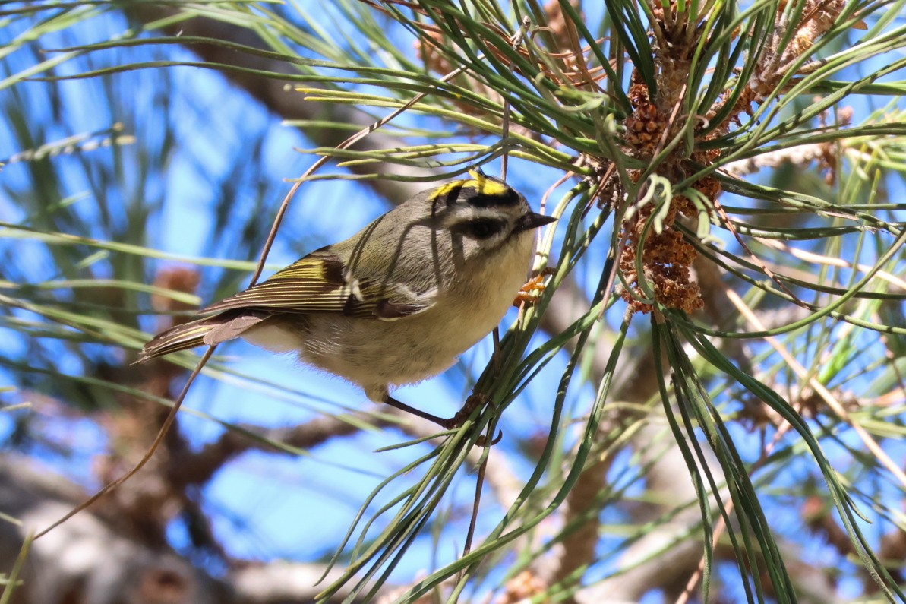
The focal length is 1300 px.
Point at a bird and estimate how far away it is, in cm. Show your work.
Pixel: (389, 291)
Edges: (139, 360), (555, 219)
Apparent span = √((555 − 139)² + (360 − 219)²) = 439 px
Real span ≈ 9.2 cm
Depth = focal length × real span ÷ apparent span = 1300 × 9.2 ÷ 439 = 27.2 cm
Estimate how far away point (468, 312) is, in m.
0.26
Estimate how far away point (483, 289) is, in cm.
25.5
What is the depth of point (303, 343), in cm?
29.4
